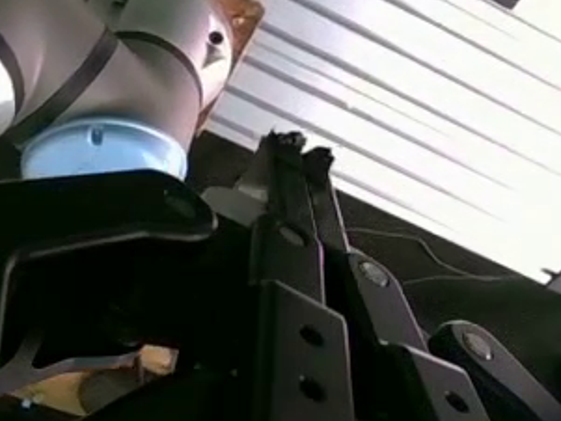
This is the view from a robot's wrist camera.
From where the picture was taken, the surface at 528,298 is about 215.9 cm away.
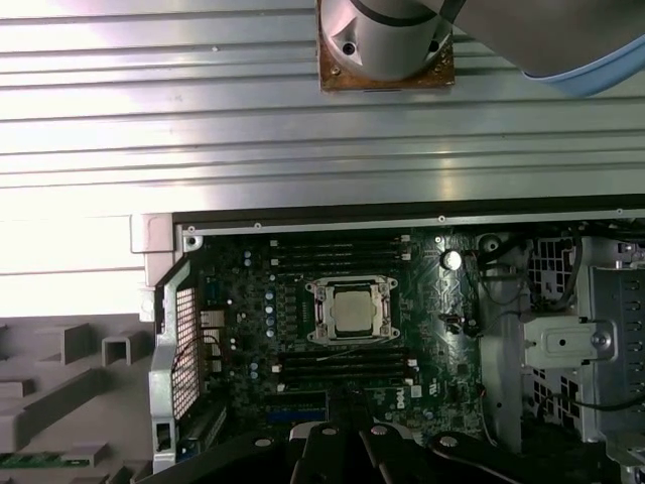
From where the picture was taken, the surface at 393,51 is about 40.8 cm away.
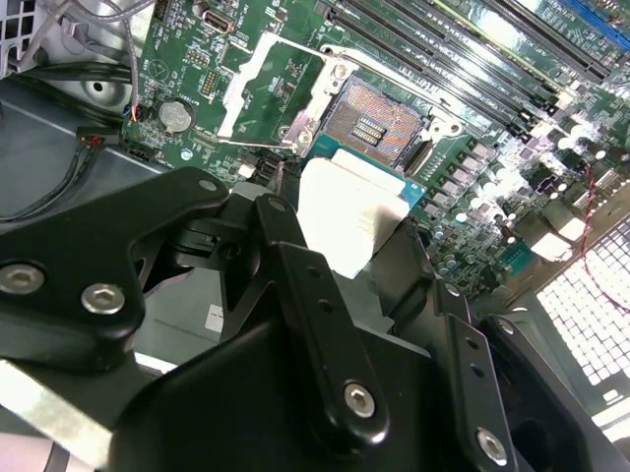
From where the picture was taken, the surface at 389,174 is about 14.3 cm away.
